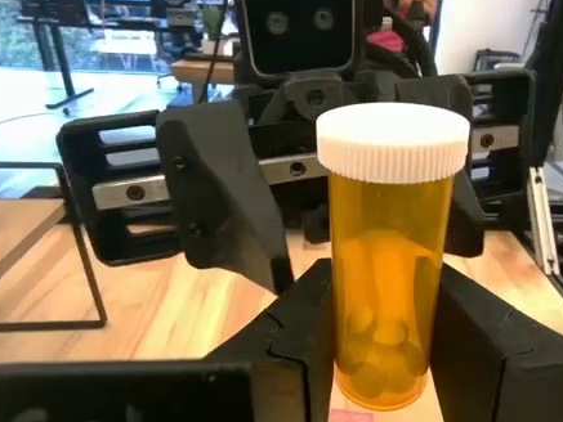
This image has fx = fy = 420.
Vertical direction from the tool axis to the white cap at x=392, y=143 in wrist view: up
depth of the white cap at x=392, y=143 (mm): 69
